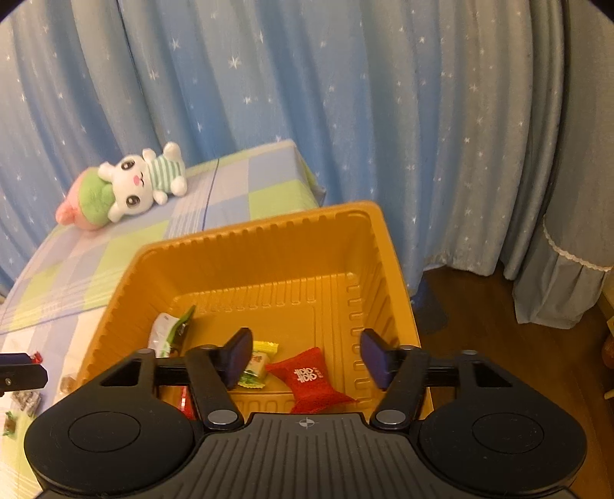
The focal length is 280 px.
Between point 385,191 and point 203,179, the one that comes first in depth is point 203,179.
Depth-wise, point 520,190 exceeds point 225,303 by 534mm.
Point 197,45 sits 512mm from the camera.
